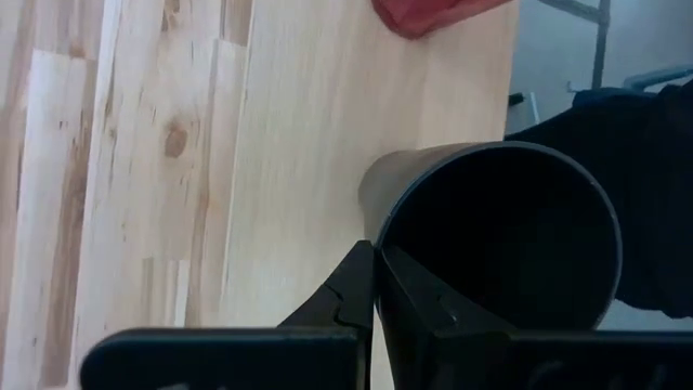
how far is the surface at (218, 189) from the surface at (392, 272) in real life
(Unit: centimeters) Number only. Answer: 29.1
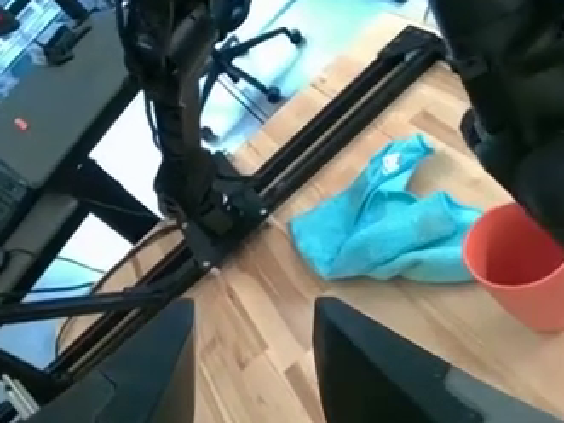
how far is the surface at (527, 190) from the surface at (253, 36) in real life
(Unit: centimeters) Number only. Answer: 315.4
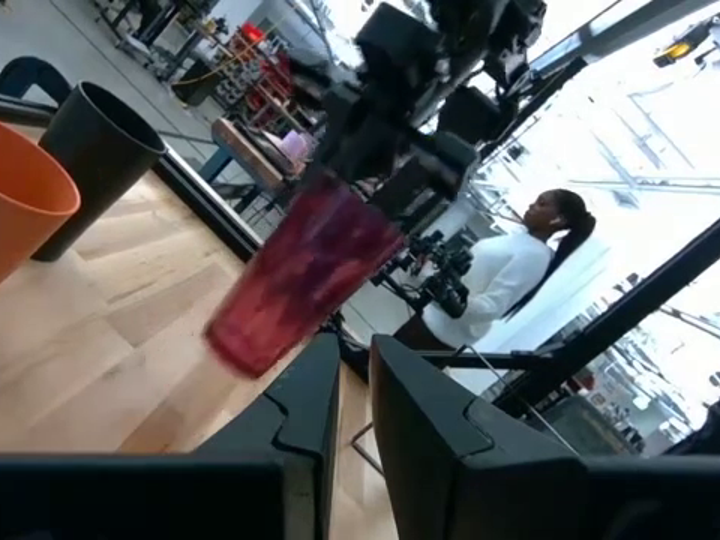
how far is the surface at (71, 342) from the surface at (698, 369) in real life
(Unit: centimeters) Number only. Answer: 537.7
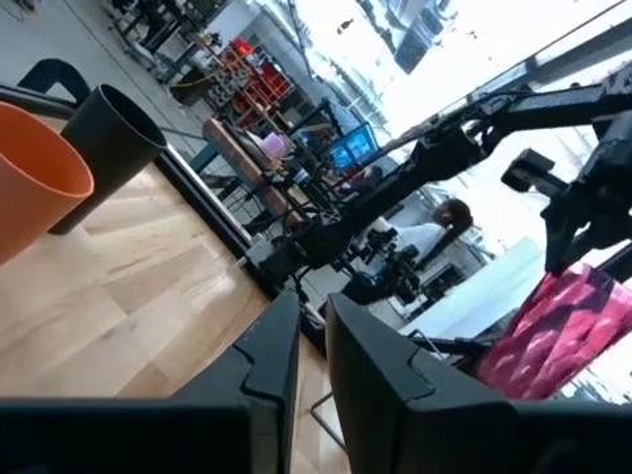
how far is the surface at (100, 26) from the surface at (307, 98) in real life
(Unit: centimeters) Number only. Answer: 240.4
